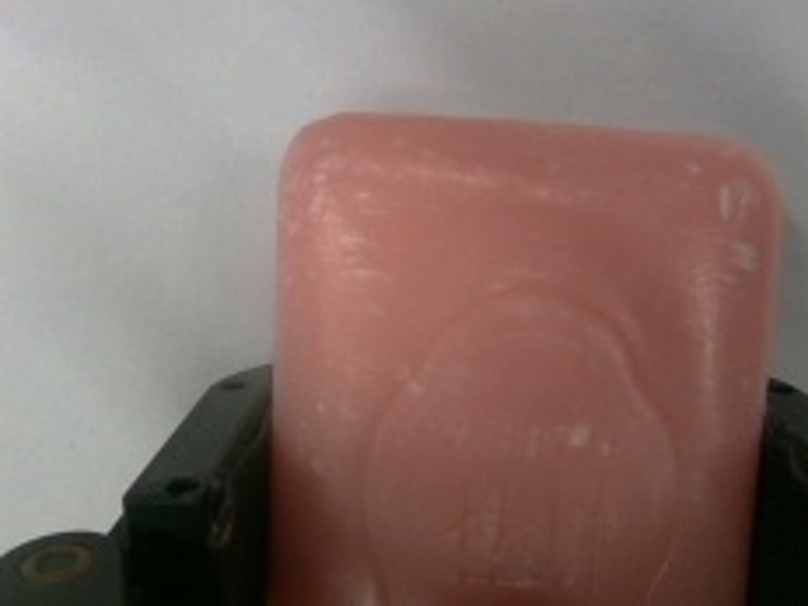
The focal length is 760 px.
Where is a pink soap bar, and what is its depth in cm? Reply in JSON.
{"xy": [529, 264], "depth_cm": 6.8}
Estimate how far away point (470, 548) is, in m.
0.070
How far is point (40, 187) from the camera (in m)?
0.105
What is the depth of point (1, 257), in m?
0.106
